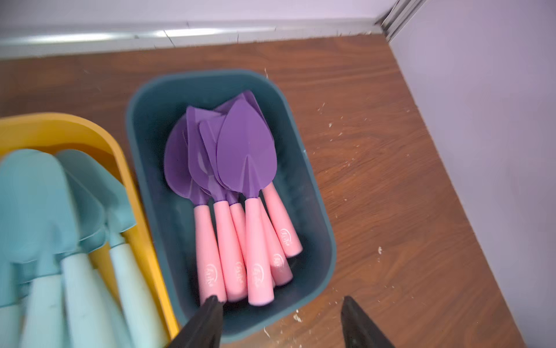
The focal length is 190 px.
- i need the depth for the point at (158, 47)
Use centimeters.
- 28 cm
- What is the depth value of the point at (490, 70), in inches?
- 14 in
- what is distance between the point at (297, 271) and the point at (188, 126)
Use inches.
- 8 in
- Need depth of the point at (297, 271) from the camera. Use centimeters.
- 25 cm
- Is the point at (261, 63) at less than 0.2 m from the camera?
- no
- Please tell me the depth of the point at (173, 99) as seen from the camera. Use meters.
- 0.22 m
